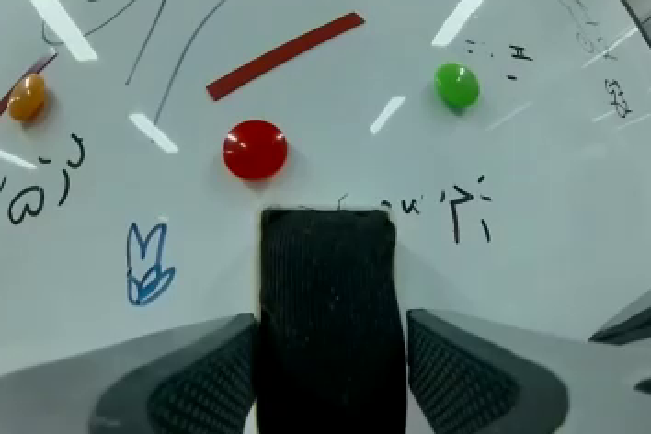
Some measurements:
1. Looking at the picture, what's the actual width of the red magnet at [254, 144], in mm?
29 mm
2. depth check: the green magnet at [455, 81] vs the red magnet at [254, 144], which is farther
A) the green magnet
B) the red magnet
A) the green magnet
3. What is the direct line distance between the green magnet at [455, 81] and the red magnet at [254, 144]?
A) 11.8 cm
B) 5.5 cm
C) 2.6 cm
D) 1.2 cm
A) 11.8 cm
